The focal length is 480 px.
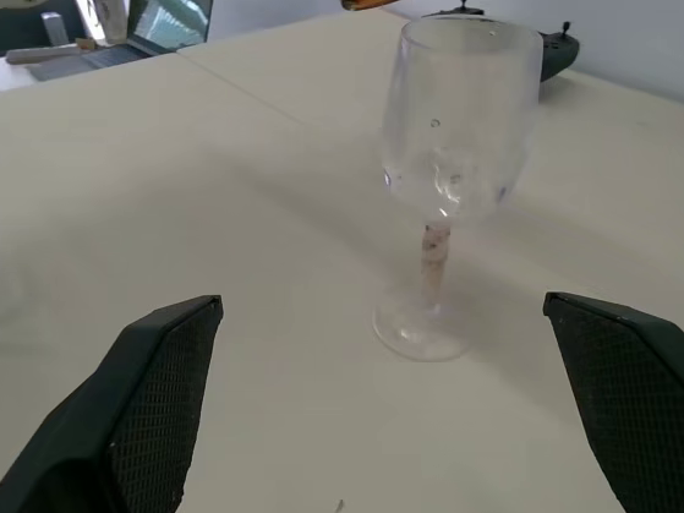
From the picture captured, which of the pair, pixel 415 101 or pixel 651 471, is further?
pixel 415 101

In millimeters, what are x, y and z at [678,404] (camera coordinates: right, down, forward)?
(45, 20, 65)

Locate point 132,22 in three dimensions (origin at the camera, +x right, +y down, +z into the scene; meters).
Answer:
(-0.479, -0.535, 1.098)

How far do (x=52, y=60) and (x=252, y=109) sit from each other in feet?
2.53

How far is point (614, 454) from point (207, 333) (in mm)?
75

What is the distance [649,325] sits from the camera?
0.08 metres

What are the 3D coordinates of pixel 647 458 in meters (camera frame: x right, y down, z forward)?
(0.045, 0.030, 0.070)

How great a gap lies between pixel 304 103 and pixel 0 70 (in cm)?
83.9

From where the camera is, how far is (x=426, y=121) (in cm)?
20.5

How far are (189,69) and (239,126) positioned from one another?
0.662ft

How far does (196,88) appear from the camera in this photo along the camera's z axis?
0.60 metres

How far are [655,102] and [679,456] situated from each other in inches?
25.37

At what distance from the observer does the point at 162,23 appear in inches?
41.01

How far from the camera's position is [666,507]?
0.07 meters

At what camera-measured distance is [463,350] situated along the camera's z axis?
28.9 cm

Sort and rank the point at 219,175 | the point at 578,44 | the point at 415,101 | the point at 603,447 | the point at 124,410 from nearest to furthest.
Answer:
the point at 124,410 < the point at 603,447 < the point at 415,101 < the point at 219,175 < the point at 578,44

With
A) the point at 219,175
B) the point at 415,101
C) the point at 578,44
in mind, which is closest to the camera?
the point at 415,101

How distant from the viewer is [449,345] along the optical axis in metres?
0.29

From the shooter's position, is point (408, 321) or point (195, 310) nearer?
point (195, 310)

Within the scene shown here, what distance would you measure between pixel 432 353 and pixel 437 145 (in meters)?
0.13

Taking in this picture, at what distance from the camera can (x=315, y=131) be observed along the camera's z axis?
0.51 metres

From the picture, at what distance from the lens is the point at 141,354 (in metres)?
0.07

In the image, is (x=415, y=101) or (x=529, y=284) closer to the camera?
(x=415, y=101)
